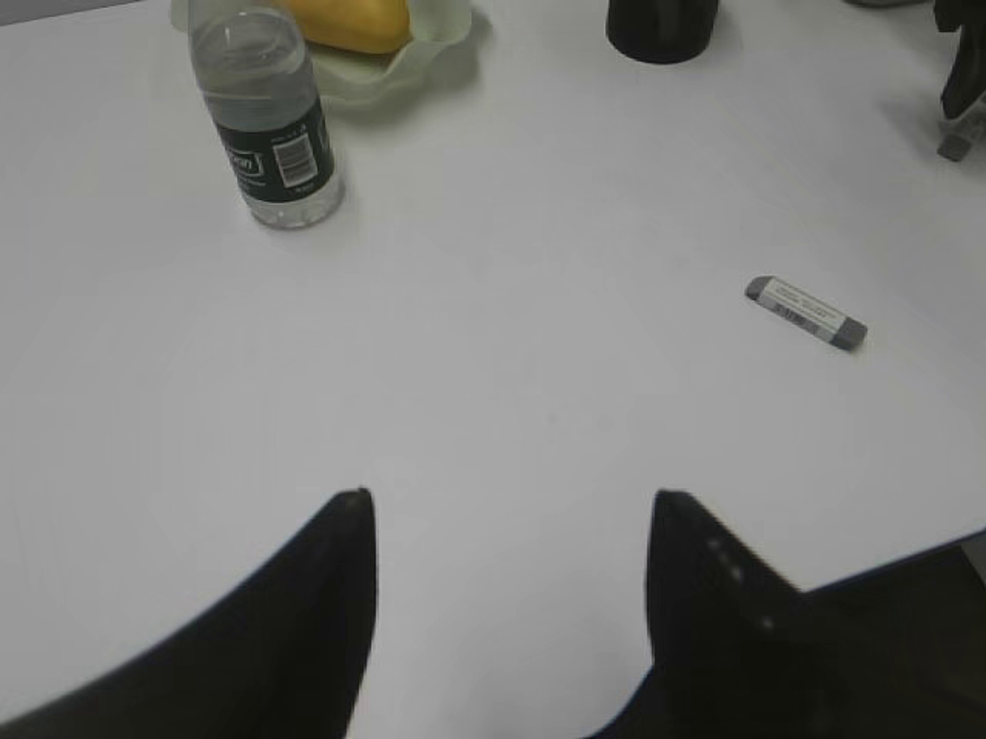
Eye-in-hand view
Robot, how far are your fingertips from the eraser at (781, 299)? -> 34.3 cm
